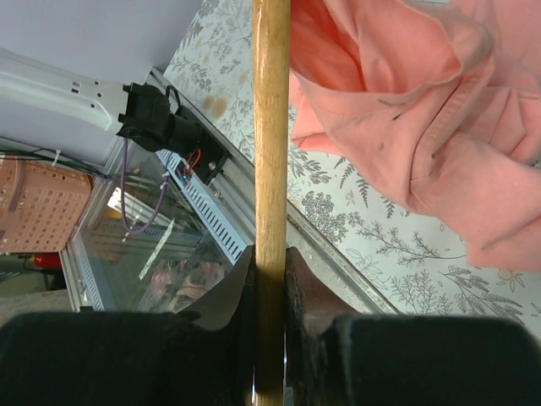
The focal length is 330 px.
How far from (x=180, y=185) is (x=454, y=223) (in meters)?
0.481

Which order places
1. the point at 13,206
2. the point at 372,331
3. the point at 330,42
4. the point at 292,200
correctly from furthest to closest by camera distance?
the point at 13,206, the point at 292,200, the point at 330,42, the point at 372,331

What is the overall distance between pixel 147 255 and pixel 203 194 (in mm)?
189

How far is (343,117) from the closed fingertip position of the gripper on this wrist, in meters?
0.167

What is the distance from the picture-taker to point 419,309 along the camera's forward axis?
328mm

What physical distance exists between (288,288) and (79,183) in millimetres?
907

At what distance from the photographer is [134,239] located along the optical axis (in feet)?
2.275

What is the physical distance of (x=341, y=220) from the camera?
400 mm

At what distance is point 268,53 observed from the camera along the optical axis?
93 mm

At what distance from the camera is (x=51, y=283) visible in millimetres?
2485

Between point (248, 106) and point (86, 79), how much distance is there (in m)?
0.237

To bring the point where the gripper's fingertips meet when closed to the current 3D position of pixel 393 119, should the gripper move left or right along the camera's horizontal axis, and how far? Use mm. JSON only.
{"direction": "right", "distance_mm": 100}

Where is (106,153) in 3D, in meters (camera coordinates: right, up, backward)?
(-0.435, 0.139, -0.855)

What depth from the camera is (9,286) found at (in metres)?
2.377

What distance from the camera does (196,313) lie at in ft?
0.237

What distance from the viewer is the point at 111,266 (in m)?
0.735

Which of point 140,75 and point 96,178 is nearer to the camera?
point 140,75

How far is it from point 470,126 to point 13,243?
0.976 metres

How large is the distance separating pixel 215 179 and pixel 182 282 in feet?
0.605

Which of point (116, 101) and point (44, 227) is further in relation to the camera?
point (44, 227)

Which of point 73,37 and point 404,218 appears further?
point 73,37

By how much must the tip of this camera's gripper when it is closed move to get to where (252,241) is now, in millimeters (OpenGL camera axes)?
(-30, -32, -334)

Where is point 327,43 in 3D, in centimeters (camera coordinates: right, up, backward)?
(4.9, 14.7, -29.7)

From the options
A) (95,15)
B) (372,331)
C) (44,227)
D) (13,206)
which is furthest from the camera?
(44,227)

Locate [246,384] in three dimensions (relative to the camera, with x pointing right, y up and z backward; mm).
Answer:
(-7, -45, -83)

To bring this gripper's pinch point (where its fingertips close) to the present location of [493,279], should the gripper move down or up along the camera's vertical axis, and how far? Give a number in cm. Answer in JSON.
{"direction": "down", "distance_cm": 4.7}

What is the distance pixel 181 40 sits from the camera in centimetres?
78.0
